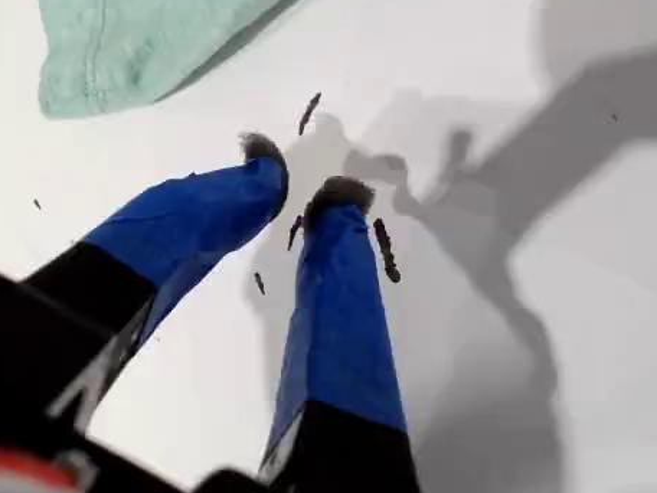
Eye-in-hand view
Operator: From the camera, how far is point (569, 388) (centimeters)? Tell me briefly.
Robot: Somewhere near 16.1 cm.
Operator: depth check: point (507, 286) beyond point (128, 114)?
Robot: no
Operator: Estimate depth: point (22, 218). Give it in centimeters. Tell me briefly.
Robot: Roughly 23.1 cm from the viewpoint.
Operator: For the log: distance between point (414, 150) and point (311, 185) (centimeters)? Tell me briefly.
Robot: Roughly 2.9 cm in a straight line.
